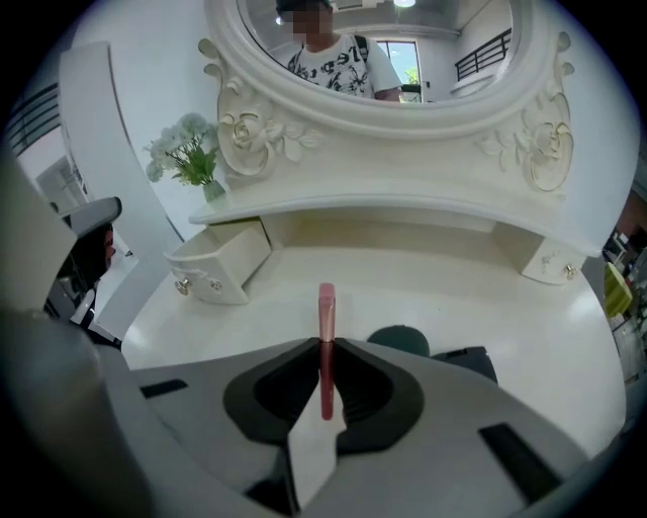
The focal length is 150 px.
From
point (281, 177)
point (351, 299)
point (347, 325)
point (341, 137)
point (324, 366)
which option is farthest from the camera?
point (281, 177)

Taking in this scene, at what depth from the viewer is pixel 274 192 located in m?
0.205

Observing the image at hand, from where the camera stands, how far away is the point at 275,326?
6.22 inches

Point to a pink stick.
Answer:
[326, 309]

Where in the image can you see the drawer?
(207, 284)

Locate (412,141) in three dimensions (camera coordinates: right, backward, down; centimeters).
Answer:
(12.1, -16.2, -17.0)

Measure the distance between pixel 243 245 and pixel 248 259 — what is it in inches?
0.83

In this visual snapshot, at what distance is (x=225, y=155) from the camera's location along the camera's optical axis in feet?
0.790

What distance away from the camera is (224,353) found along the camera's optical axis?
140 mm

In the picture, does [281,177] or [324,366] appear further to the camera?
[281,177]

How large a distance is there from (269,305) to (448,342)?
0.659ft

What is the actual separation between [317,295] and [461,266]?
200 millimetres

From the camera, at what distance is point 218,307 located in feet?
0.612

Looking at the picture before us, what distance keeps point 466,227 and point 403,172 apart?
15.5cm

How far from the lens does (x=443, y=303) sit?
0.472 ft

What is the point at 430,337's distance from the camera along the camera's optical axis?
12.4 cm

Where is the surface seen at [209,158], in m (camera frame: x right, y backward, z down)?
(-0.256, -0.250, -0.231)

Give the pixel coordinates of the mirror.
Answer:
(404, 62)

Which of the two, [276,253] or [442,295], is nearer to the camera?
[442,295]

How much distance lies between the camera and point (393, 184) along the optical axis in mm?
155
